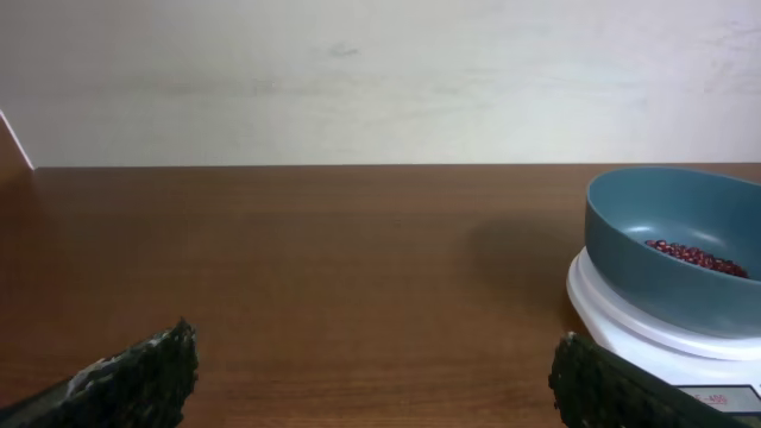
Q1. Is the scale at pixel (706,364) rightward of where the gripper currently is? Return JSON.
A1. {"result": true}

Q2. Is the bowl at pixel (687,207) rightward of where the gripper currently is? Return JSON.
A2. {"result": true}

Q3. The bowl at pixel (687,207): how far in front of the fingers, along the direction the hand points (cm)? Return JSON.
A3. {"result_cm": 25}

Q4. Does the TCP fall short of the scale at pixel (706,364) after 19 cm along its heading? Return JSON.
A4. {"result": false}

